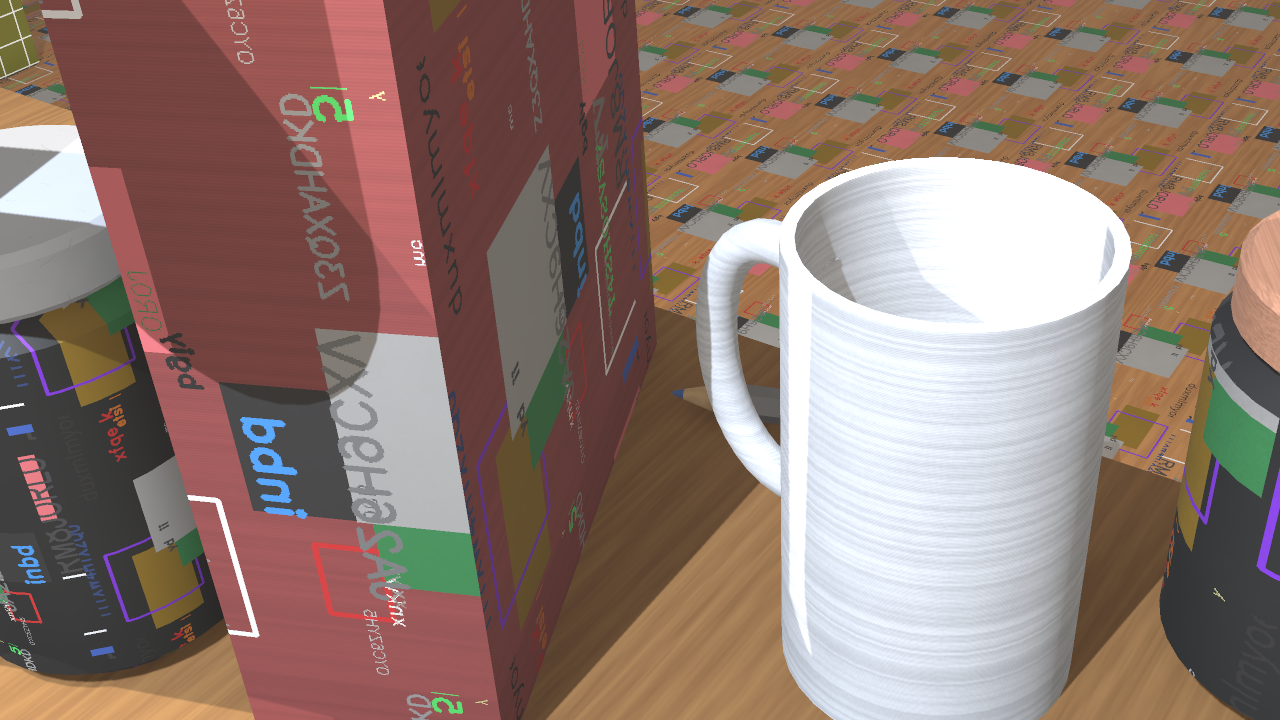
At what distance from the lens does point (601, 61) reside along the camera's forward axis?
0.366 meters

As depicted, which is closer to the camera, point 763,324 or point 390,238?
point 390,238

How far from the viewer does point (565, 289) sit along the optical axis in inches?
13.72

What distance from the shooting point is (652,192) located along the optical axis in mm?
1869

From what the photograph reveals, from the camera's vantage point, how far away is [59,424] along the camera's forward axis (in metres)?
0.313

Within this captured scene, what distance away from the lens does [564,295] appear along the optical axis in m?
0.348

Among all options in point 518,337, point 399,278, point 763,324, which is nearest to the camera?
point 399,278

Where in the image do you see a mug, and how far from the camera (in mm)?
(928,427), 276 mm

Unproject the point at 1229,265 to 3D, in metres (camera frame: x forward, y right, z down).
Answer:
(1.653, 0.650, -0.104)

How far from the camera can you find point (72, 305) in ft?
1.008

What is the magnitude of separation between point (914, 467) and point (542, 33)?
0.119 meters

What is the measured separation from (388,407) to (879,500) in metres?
0.096

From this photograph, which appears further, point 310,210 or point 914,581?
point 914,581

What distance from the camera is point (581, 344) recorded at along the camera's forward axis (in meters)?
0.367

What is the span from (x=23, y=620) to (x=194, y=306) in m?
0.114

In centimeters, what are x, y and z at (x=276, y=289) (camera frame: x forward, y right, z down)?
(26.7, -6.5, -1.3)

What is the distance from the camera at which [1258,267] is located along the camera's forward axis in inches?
11.38

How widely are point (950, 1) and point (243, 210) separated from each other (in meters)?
2.196
